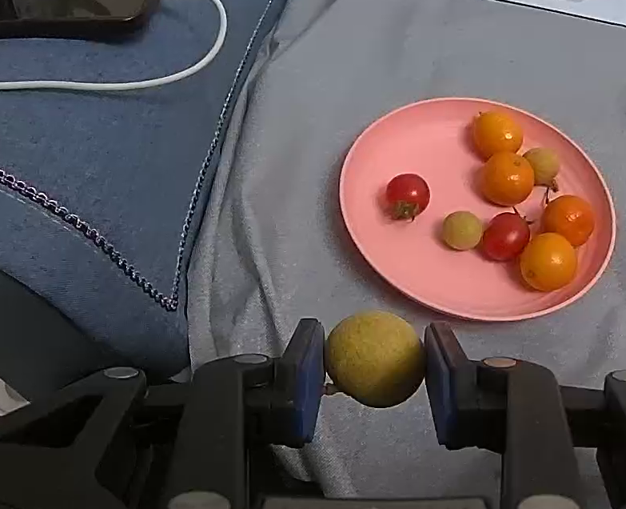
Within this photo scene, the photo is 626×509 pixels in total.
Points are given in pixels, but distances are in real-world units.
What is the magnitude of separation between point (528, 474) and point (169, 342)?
0.276 meters

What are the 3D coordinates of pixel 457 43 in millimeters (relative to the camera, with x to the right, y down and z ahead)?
(134, -197, 521)

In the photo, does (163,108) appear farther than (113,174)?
Yes

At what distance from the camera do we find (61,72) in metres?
0.283

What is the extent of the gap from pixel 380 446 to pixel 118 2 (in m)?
0.289

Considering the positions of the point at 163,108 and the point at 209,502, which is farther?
the point at 163,108

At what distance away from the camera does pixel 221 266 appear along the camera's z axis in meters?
0.372

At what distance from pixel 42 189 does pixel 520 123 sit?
0.350 m

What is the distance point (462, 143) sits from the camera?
0.445 meters

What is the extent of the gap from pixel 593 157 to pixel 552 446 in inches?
17.04

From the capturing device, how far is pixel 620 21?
54.4cm

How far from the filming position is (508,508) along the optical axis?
6.2cm

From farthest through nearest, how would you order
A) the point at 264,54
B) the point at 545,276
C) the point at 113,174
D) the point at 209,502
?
the point at 264,54 > the point at 545,276 > the point at 113,174 > the point at 209,502

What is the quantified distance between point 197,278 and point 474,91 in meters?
0.292

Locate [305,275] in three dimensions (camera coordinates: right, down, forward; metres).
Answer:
(-0.005, 0.014, 0.382)

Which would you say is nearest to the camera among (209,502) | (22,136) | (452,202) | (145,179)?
(209,502)

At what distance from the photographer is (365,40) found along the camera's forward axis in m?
0.511

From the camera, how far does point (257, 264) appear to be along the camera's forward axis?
35.7 cm

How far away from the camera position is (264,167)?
1.340 ft

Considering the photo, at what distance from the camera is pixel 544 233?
0.379 metres

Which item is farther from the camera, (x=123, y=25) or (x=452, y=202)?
(x=452, y=202)

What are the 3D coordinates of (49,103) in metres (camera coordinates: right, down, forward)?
(-0.135, -0.072, 0.273)

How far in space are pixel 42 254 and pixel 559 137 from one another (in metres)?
0.369
